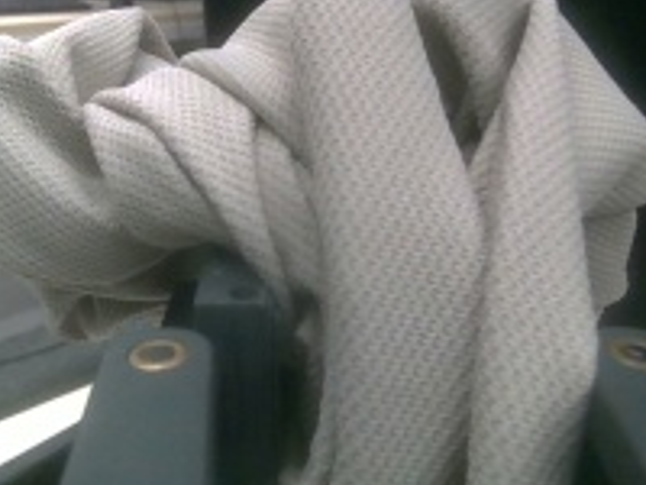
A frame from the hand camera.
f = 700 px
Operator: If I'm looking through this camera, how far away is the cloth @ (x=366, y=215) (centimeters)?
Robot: 7.7 cm
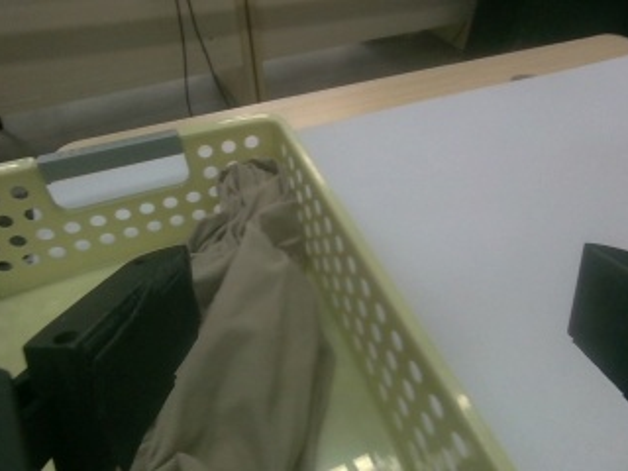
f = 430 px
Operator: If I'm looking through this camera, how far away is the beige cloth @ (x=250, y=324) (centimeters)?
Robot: 19.8 cm
